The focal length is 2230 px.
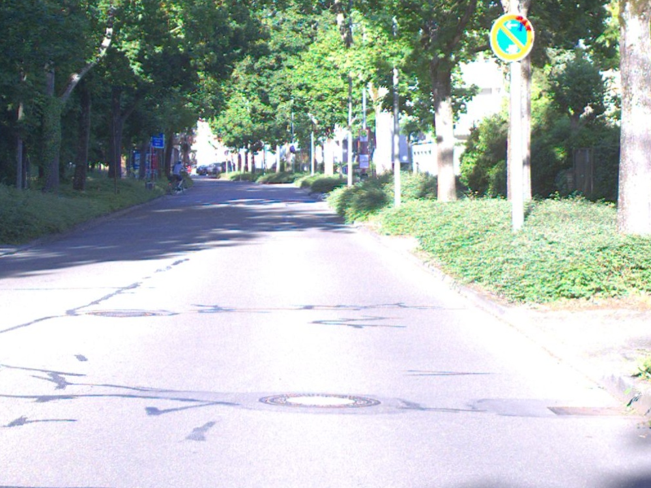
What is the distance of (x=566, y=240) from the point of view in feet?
79.8

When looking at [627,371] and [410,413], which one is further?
[627,371]

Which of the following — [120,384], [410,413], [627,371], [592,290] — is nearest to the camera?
[410,413]

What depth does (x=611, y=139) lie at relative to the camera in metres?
57.1

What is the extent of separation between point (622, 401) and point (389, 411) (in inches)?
84.3

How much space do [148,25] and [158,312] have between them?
4656 centimetres

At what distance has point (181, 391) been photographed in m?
14.8

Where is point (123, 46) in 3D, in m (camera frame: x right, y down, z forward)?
(-6.18, -6.00, 68.09)

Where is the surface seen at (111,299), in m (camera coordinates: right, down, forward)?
(-2.36, 0.61, 24.62)

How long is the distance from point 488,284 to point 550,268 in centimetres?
351

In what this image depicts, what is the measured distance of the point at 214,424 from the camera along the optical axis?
513 inches

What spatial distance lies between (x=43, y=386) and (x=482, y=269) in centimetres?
1417

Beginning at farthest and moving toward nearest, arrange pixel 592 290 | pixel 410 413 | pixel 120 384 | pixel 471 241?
1. pixel 471 241
2. pixel 592 290
3. pixel 120 384
4. pixel 410 413

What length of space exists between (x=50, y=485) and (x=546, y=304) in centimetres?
1273

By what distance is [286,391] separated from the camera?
15.0 meters

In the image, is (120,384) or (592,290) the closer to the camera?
(120,384)

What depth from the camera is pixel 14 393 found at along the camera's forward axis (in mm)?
14295

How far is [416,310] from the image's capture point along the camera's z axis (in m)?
23.6

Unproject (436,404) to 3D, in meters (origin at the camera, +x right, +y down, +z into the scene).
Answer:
(0.72, 1.04, 14.51)

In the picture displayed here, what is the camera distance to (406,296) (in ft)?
84.4

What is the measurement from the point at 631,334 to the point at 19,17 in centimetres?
2948

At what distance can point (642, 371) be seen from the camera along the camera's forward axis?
16.8 metres
